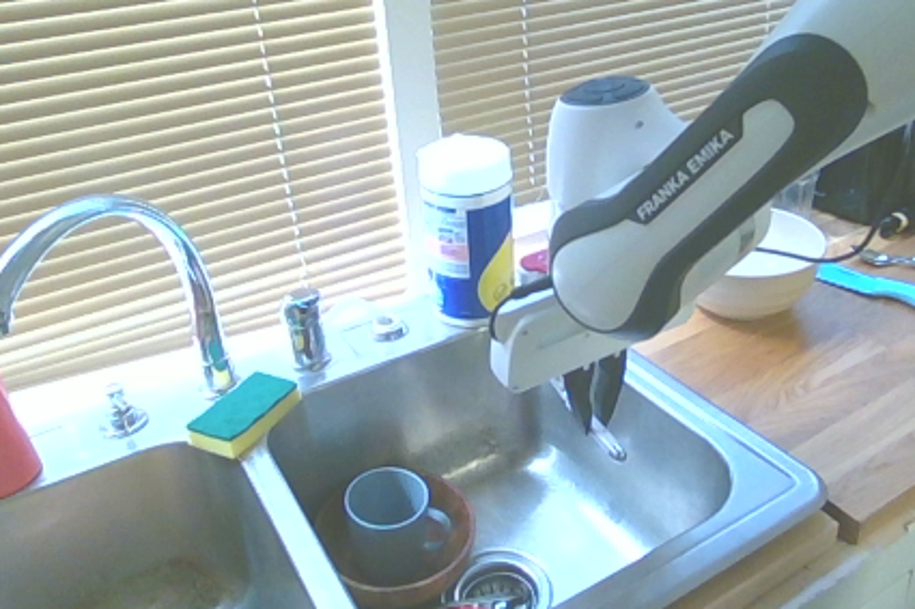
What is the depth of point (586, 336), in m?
0.727
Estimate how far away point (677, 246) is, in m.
0.501
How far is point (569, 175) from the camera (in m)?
0.641
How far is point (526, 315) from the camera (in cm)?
68.8
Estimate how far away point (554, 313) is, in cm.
69.6
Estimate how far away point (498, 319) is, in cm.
68.9
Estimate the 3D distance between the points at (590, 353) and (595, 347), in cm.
0.7
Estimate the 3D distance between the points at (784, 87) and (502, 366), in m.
0.367
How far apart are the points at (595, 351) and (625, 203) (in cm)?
25.9
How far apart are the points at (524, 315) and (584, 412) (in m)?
0.157
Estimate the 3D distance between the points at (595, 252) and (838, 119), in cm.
17.1
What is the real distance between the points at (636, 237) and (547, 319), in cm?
19.9
